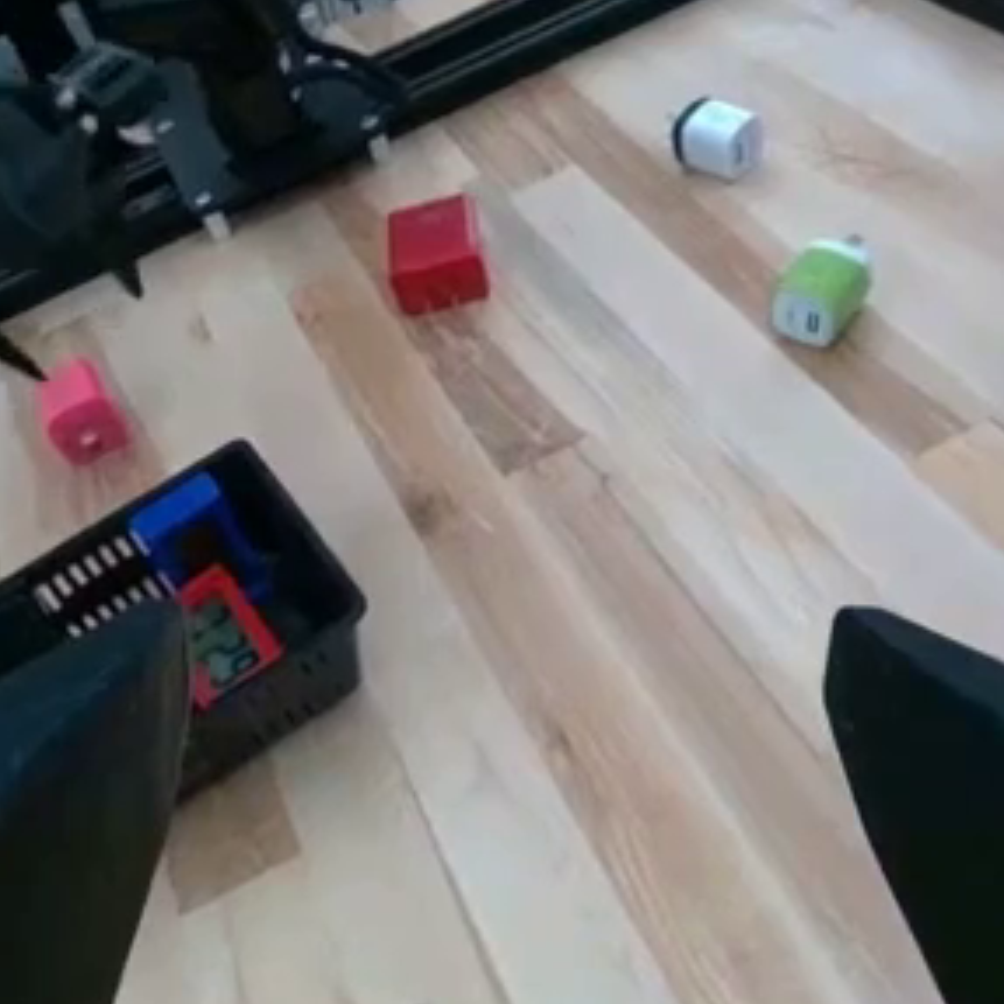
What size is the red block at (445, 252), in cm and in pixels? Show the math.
True span ≈ 4.5 cm
Endpoints: (390, 264), (479, 246)
Apparent span = √((479 − 390)² + (264 − 246)²) = 91 px
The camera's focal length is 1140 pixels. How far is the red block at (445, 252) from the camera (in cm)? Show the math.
Depth = focal length × true span ÷ apparent span = 1140 × 4.5 ÷ 91 = 56.4 cm
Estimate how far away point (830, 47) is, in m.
0.636
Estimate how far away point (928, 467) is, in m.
0.424
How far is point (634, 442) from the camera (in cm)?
47.3
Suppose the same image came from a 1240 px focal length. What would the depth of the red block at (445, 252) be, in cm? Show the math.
Depth = focal length × true span ÷ apparent span = 1240 × 4.5 ÷ 91 = 61.3 cm
